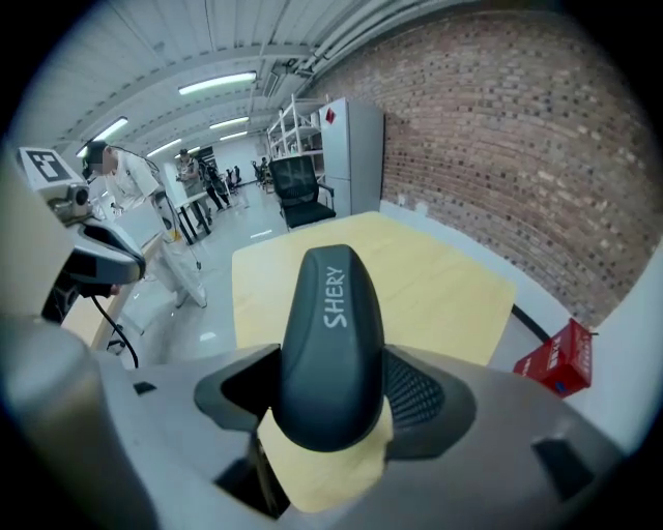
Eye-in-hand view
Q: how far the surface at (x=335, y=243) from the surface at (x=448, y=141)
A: 1.51 m
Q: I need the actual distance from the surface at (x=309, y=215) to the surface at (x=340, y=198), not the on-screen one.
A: 0.62 m
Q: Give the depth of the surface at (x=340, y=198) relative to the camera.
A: 1.81 m
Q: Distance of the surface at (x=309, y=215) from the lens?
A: 1.41 m
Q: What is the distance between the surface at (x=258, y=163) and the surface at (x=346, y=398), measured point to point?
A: 6.68 m
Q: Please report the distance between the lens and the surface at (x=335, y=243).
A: 0.45 m
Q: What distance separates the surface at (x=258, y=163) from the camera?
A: 4.77 m
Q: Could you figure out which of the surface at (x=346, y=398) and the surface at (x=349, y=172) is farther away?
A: the surface at (x=349, y=172)
